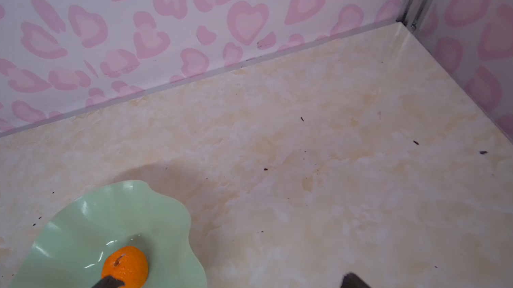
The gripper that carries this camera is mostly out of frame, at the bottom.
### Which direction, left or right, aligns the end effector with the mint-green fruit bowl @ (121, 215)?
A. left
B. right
A.

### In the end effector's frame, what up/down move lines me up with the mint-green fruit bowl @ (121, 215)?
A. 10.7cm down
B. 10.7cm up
A.

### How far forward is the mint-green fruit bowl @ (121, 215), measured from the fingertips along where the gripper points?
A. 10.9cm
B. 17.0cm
B.

